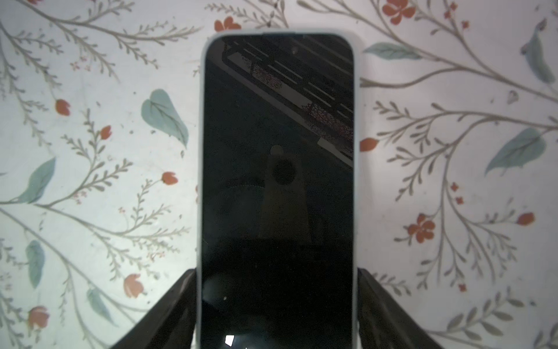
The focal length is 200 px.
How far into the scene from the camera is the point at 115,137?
0.342ft

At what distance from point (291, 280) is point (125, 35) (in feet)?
0.483

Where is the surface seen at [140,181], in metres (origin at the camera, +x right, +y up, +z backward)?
(-0.072, -0.006, -0.103)

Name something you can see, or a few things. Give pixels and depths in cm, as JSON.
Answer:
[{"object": "phone", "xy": [277, 181], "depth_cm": 9.2}, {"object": "pale case", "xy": [200, 151], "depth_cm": 9.4}]

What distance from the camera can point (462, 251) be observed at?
97mm

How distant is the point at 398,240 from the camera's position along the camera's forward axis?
0.323 feet

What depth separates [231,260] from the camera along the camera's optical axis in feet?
0.298

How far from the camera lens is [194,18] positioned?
10.5cm

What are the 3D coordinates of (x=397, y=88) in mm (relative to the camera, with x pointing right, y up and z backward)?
(62, 39, -101)

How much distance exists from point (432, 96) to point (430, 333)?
11.1 cm

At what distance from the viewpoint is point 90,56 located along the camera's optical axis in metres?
0.106

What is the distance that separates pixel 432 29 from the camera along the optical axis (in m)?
0.101

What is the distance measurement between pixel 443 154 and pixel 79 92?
195 millimetres

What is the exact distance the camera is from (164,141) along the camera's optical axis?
104 millimetres

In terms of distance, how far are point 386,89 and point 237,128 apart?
3.10 inches
